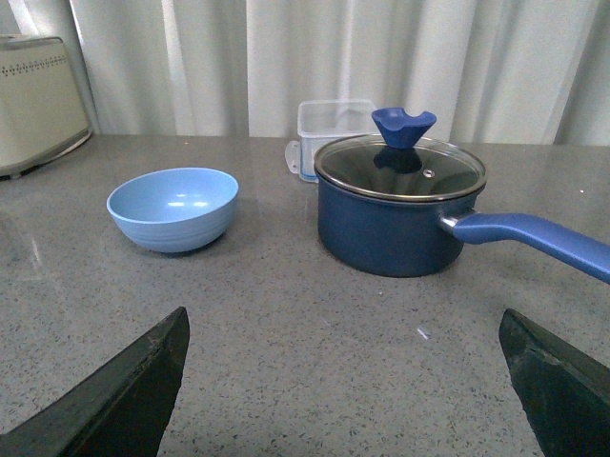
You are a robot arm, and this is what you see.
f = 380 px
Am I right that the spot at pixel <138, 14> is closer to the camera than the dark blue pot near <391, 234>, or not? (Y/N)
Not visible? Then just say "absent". N
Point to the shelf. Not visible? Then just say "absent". absent
